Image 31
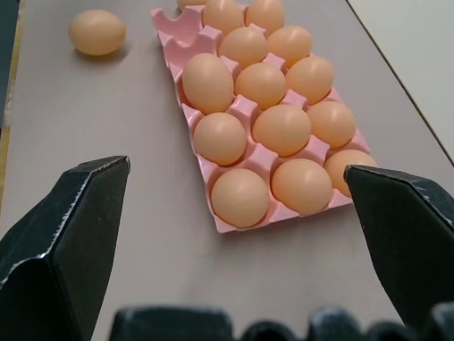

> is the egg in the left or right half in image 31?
Left.
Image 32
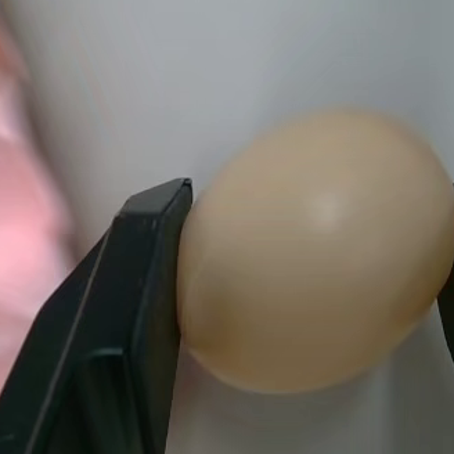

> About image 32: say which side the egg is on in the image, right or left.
Right.
